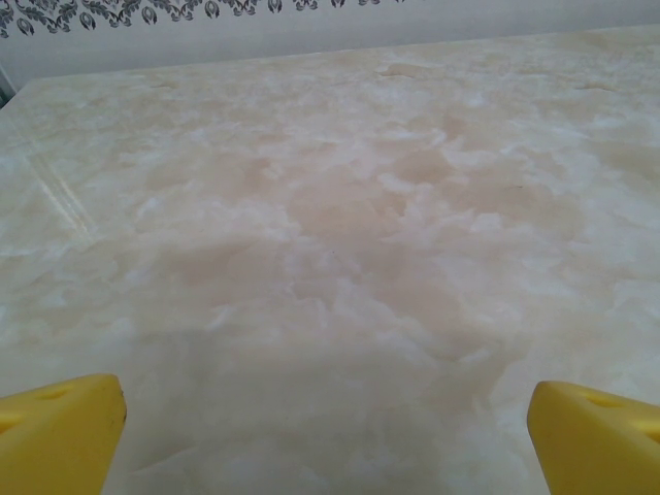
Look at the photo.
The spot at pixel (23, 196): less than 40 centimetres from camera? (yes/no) Yes.
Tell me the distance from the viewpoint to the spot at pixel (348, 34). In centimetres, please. 40.4
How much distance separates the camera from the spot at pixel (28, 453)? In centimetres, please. 6.6
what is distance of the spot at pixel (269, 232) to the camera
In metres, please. 0.234
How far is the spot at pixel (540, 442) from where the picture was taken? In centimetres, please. 8.5
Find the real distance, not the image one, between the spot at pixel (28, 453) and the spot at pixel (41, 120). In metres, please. 0.372
